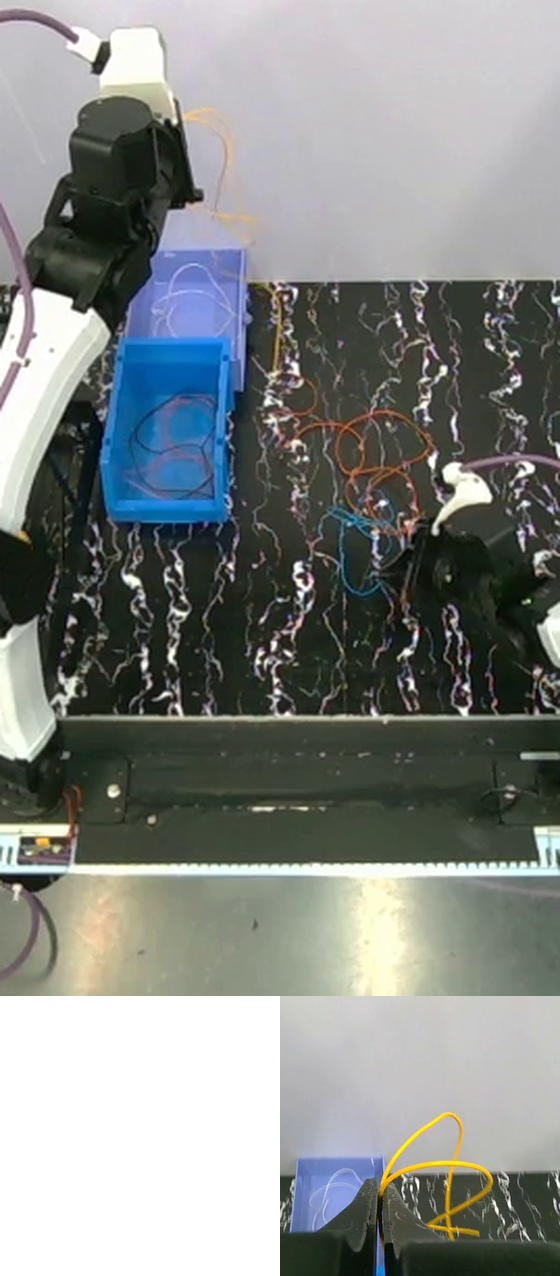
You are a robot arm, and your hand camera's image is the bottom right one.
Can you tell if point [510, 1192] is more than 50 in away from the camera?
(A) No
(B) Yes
(A)
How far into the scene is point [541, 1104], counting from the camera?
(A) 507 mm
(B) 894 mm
(A)
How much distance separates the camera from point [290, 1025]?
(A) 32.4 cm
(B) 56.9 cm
(A)
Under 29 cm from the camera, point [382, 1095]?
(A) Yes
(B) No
(B)
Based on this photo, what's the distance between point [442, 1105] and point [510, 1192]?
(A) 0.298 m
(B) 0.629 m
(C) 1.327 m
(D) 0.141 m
(A)
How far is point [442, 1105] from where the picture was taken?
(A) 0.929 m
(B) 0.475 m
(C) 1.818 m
(B)
